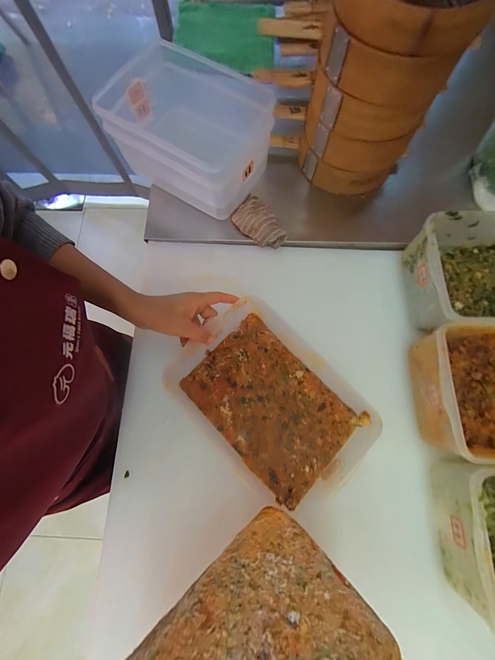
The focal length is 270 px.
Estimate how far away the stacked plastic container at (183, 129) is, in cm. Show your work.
Edge pixels: (107, 82), (265, 169)
Real size ≈ 34.1 cm
Apparent size = sqrt((265 - 107)^2 + (169 - 82)^2) = 180 px
Distance from the camera = focal length * real size / apparent size = 270 * 34.1 / 180 = 51.1 cm
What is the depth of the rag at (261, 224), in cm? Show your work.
Edge pixels: (240, 204), (281, 245)
Real size ≈ 11.2 cm
Apparent size = sqrt((281 - 240)^2 + (245 - 204)^2) = 58 px
Distance from the camera = focal length * real size / apparent size = 270 * 11.2 / 58 = 52.1 cm
